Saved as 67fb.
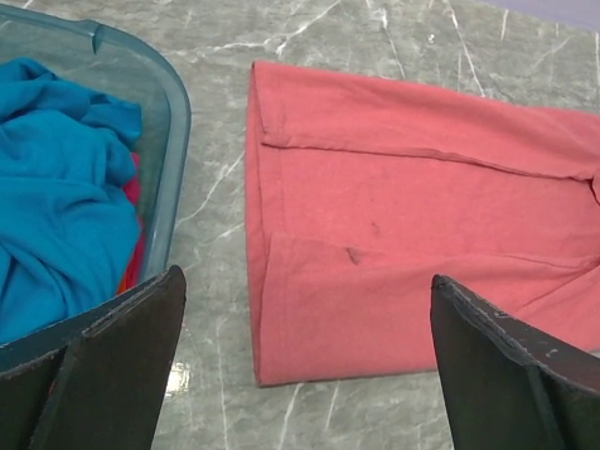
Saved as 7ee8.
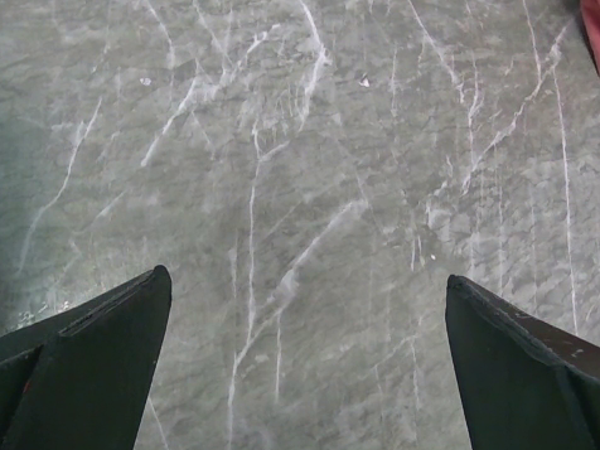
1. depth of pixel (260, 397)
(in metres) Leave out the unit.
0.327
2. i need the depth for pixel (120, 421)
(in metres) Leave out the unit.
0.117
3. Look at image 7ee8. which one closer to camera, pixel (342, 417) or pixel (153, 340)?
pixel (153, 340)
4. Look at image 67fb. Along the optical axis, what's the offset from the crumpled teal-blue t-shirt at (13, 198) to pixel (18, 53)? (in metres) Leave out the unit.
0.106
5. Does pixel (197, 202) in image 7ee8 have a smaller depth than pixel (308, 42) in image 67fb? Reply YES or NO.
YES
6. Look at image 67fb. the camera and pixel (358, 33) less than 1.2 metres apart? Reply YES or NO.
YES
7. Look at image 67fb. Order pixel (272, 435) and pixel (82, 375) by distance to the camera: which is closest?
pixel (82, 375)
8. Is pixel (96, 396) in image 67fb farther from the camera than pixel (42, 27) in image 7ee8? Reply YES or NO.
NO
